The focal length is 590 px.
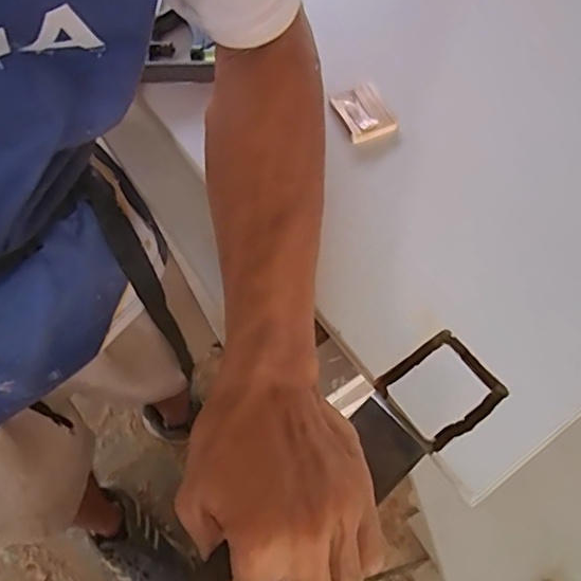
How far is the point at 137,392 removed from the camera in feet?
2.262

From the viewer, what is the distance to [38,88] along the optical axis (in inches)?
13.25

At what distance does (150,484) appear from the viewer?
4.077ft

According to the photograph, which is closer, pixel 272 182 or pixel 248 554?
pixel 248 554

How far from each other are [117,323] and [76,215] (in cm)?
13.1

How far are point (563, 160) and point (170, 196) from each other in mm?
801

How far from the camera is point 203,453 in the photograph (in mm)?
308

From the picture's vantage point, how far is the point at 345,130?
1.421 feet

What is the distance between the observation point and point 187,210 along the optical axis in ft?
1.547

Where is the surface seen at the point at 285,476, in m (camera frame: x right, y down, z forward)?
(-0.003, 0.090, 0.293)

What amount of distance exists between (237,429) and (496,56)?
3.343ft

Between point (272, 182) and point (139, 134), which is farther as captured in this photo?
point (139, 134)

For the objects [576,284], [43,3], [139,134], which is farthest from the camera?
[576,284]

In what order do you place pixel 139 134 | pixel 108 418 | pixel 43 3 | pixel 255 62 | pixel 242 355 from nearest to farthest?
pixel 43 3, pixel 242 355, pixel 255 62, pixel 139 134, pixel 108 418

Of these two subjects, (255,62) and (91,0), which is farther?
(255,62)

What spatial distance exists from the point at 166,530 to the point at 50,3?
3.439 feet

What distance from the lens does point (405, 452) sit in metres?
0.339

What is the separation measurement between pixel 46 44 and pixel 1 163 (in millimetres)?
95

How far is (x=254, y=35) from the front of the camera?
0.351 m

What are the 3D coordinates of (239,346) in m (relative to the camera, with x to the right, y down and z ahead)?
(-0.028, 0.030, 0.323)

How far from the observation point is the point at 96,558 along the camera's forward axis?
45.67 inches

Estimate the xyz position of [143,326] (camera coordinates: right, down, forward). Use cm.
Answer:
(-14.7, 3.6, 59.5)

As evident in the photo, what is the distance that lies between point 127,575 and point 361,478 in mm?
934
